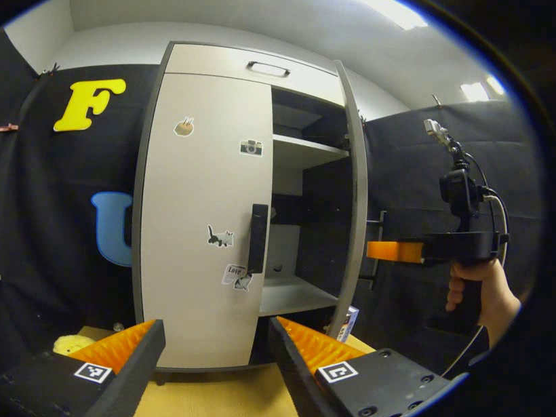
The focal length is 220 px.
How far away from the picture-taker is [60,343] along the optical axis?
25.4cm

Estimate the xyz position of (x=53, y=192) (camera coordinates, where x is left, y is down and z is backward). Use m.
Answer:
(0.814, -0.087, -0.481)

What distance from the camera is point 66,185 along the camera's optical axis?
0.513 m

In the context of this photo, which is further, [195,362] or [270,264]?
[270,264]

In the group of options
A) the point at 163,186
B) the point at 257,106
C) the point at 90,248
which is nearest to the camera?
the point at 163,186

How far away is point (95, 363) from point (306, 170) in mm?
815

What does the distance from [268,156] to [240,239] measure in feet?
0.672

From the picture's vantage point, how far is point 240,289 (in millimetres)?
428

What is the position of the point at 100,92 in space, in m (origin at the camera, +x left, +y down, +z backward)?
(0.689, -0.598, -0.561)

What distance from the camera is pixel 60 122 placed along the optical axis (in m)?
0.473

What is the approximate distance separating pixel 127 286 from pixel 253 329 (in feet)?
1.829

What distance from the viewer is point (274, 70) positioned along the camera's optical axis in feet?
1.567

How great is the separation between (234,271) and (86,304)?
0.730 metres

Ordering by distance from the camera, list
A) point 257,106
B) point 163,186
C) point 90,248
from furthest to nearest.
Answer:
point 90,248, point 257,106, point 163,186

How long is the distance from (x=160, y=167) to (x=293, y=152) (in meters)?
0.373

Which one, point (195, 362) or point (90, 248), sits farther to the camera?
point (90, 248)

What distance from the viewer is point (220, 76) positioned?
418 millimetres

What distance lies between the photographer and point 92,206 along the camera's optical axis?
57.4 cm

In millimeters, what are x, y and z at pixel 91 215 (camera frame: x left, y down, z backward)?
(664, 20, -572)

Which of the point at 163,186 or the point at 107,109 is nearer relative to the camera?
the point at 163,186

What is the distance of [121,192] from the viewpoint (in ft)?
2.061

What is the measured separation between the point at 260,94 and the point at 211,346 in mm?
694

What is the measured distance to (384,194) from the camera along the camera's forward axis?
2.644 feet
